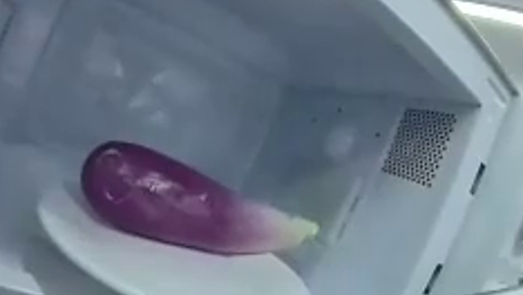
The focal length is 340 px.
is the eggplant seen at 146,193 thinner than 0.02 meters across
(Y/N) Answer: N
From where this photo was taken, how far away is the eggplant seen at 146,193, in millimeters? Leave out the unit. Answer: 162
